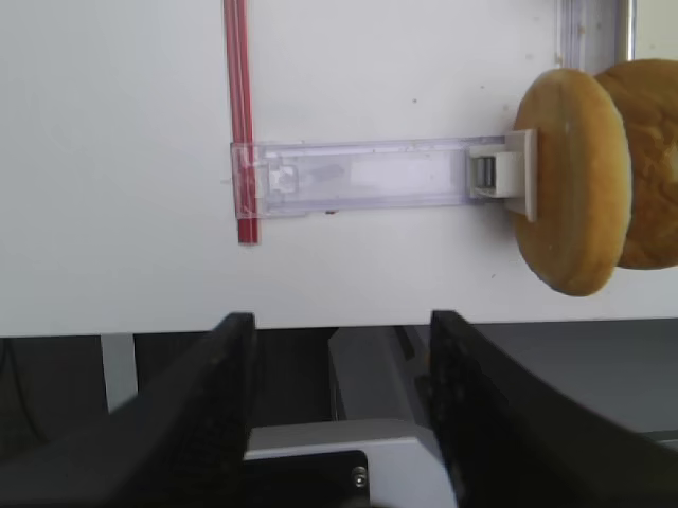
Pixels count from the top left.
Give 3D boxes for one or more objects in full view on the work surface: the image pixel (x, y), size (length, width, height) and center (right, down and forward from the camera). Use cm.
brown bread bun: [575, 242], [8.5, 1.3, 9.9], [8.9, -3.2, 22.2] cm

